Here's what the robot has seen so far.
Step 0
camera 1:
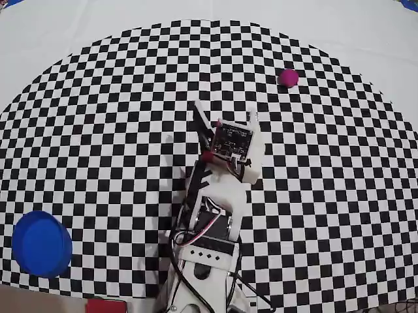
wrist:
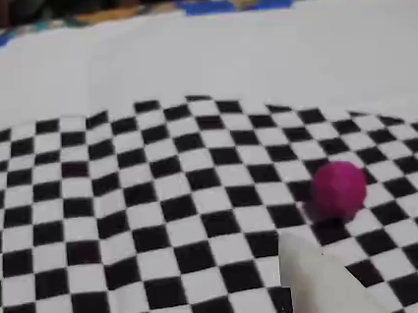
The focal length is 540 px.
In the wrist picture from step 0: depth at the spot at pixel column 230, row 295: 27 centimetres
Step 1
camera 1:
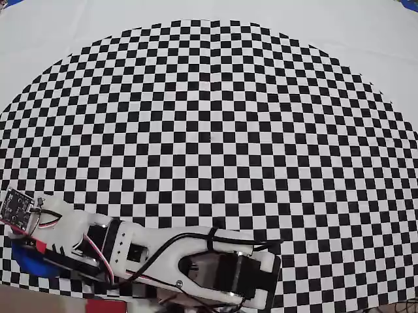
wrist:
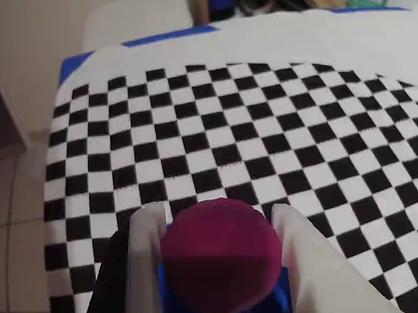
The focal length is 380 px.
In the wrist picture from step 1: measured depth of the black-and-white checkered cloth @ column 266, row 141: 30 centimetres
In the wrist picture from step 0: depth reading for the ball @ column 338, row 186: 29 centimetres
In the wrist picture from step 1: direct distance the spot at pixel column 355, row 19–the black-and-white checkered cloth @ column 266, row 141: 25 centimetres
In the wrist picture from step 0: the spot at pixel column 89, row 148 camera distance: 38 centimetres
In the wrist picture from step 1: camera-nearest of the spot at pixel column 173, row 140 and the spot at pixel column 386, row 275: the spot at pixel column 386, row 275
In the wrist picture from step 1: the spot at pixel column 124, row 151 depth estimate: 31 centimetres
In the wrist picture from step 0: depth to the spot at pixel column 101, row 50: 51 centimetres
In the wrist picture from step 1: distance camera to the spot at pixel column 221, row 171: 29 centimetres
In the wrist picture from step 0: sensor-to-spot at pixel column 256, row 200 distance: 32 centimetres
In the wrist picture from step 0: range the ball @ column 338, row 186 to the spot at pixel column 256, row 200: 5 centimetres
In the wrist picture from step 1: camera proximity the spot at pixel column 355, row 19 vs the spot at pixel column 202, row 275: the spot at pixel column 202, row 275
